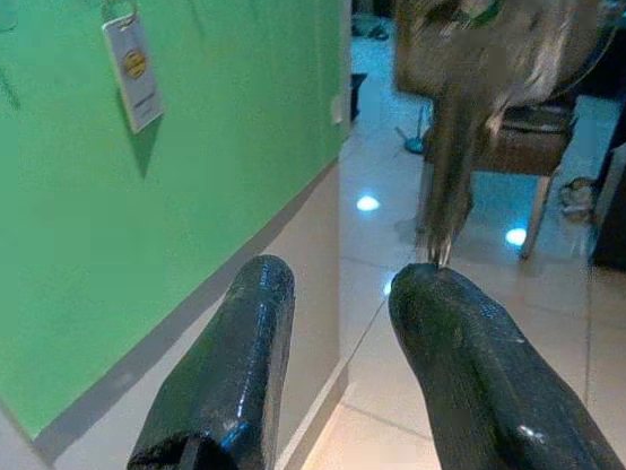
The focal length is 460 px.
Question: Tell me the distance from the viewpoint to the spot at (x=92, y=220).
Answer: 0.344 m

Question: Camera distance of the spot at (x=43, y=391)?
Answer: 0.333 m

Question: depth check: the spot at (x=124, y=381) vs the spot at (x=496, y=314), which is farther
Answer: The spot at (x=124, y=381)

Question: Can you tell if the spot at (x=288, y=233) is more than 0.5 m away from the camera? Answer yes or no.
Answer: Yes

